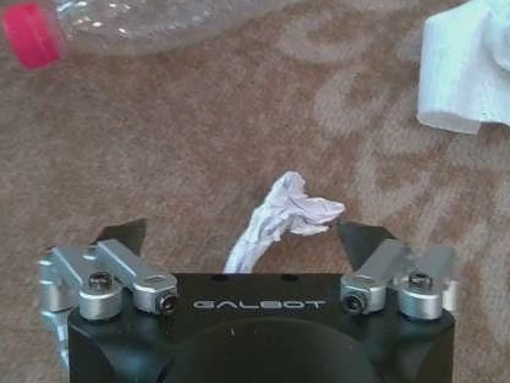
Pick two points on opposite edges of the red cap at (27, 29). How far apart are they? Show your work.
True size ≈ 3.0 cm
Edges: (19, 4), (40, 66)
Apparent size = √((40 - 19)² + (66 - 4)²) = 65 px
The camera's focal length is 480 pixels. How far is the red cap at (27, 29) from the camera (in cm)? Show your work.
Distance = focal length · true size / apparent size = 480 · 3.0 / 65 = 22.2 cm
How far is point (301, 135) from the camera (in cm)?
26.1
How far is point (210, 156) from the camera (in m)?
0.253
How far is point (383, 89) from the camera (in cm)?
27.4
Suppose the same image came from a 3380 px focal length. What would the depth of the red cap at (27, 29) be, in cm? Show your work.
Distance = focal length · true size / apparent size = 3380 · 3.0 / 65 = 156.0 cm
